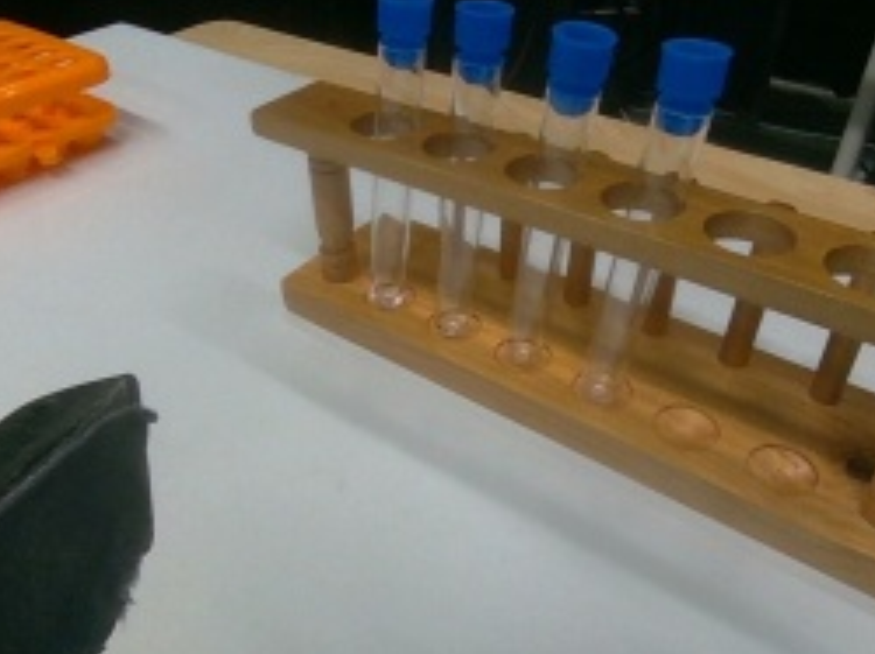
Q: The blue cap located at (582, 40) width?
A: Around 0.6 inches.
